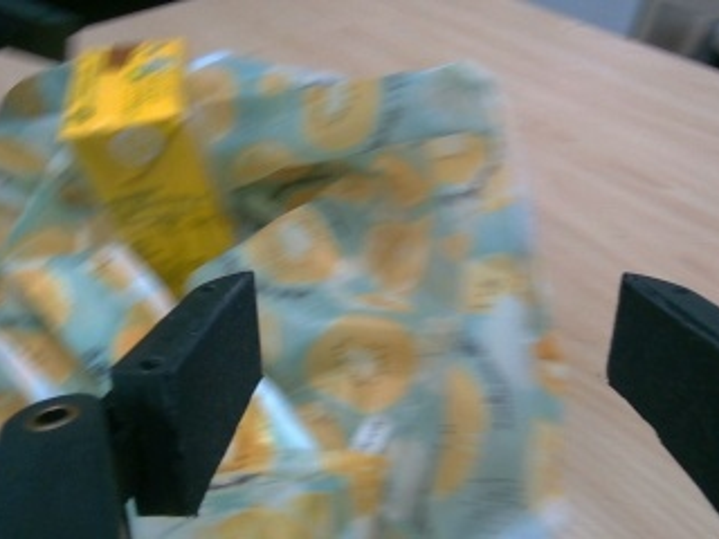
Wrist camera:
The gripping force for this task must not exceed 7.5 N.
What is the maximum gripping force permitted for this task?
The maximum permitted gripping force is 7.5 N.
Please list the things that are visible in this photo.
A yellow carton, a crumpled fabric-like item with a fruit-like pattern, and the dark jaws of a gripper are visible on a light wood-grained surface.
From this vantage point, how far off is the spot at [169, 194] (cm)?
approximately 19.4 cm
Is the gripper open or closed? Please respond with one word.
Open
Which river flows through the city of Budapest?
The Danube
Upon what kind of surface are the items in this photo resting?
The items are resting on a light, wood-grained surface.
